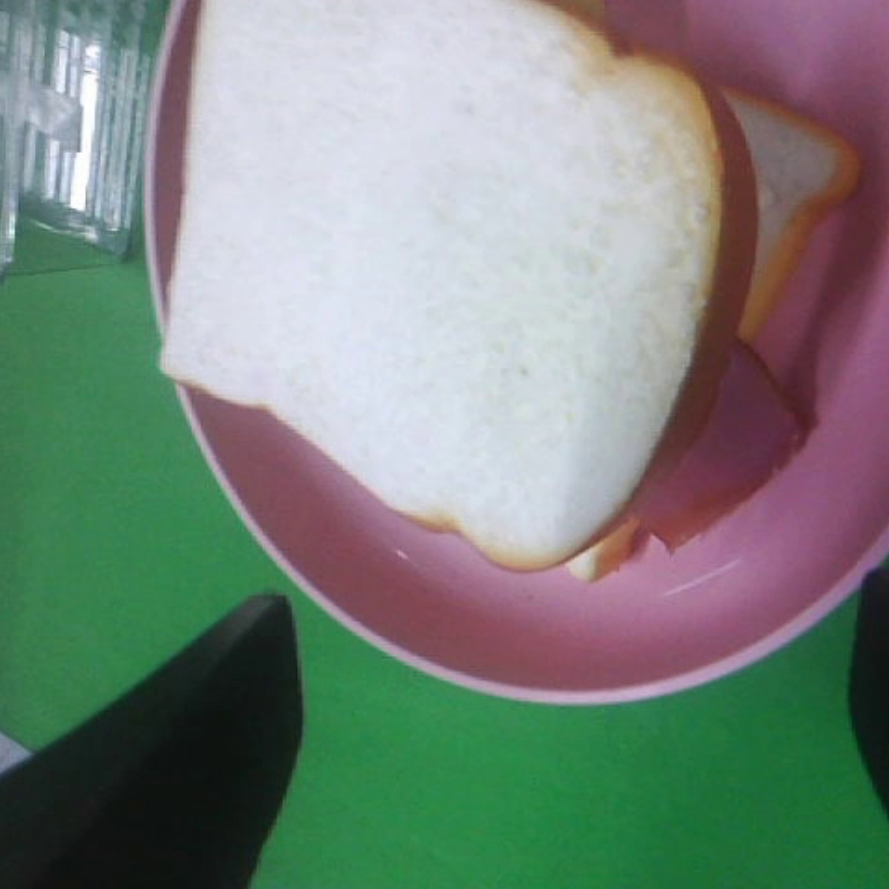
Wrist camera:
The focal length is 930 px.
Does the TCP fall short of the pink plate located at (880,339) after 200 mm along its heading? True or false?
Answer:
false
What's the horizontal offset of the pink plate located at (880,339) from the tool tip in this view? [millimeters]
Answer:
About 68 mm right.
